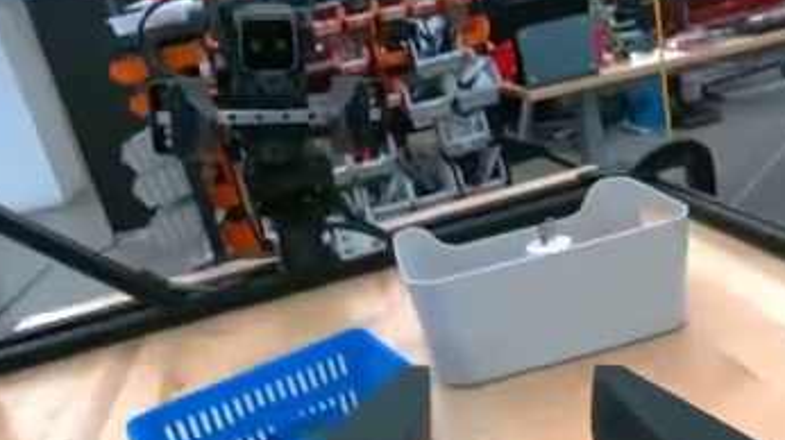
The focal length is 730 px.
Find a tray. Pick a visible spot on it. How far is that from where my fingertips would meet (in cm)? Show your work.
Where the fingertips would meet: pixel (508, 392), depth ≈ 10.9 cm
Tray: pixel (518, 311), depth ≈ 47.3 cm
Ahead = object depth - fingertip depth = 47.3 - 10.9 = 36.4 cm
Right of the fingertips ≈ 4.2 cm
Down from the fingertips ≈ 1.0 cm
Total distance = √(ahead² + right² + down²) = √(36.4² + 4.2² + 1.0²) = 36.7 cm
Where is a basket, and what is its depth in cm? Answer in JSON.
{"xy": [225, 434], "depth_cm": 44.9}
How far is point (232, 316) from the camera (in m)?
0.737
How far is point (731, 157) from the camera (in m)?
3.916
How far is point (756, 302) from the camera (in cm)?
51.2
